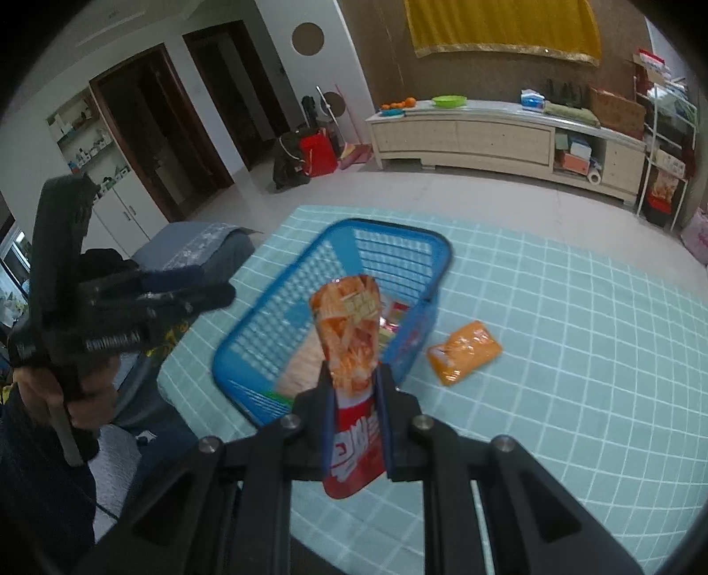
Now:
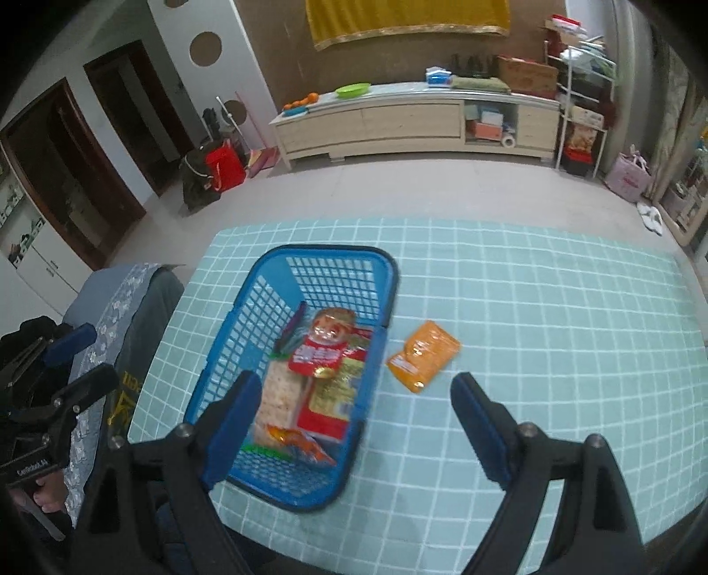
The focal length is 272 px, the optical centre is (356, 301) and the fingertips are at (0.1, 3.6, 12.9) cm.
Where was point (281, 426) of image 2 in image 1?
[307, 380]
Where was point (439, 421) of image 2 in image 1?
[461, 420]
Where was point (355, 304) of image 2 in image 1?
[410, 288]
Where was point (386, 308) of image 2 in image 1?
[431, 284]
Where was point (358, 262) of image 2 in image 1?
[419, 243]
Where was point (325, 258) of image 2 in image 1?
[389, 235]
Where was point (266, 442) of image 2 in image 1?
[288, 394]
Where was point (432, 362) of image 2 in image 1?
[469, 361]
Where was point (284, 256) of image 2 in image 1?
[352, 227]
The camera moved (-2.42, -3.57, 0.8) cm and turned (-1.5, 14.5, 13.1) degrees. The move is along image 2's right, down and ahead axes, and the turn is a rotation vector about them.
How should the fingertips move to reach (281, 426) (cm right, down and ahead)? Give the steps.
In image 1: (307, 380)
Lens distortion: too large to triangulate
Depth by eye ≈ 25.6 cm
Right of the camera ≈ -7.9 cm
Down from the camera ≈ 13.1 cm
From the fingertips = (right, down, depth) - fingertips = (-7.9, 13.1, 25.6) - (0.1, 3.6, 12.9) = (-8.0, 9.5, 12.7) cm
Is that point where the fingertips would close? no
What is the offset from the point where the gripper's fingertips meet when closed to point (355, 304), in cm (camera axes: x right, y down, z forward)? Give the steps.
In image 1: (410, 288)
Lens distortion: small
With the camera's turn undone = (410, 288) rotated by (1.5, -14.5, -13.1) degrees = (336, 277)
Shift in y = 277 - 304 = -27 px
Pixels from centre = 277 - 301 = -24 px
Depth = (focal length · move down - pixels from centre · move ahead) / shift = (272 · (-3.57) - (-24) · 0.8) / (-27) = (-971.04 - (-19.2)) / (-27) = -951.84 / (-27) = 35.3 cm
Right of the camera = (x - centre x) · depth / focal length = (355 - 356) · 35.3 / 272 = -0.1 cm
Down from the camera = (y - centre y) · depth / focal length = (304 - 301) · 35.3 / 272 = 0.4 cm
From the fingertips = (right, down, depth) - fingertips = (-0.1, 0.4, 35.3) - (0.1, 3.6, 12.9) = (-0.2, -3.2, 22.4) cm
Is that point where the fingertips would close? no
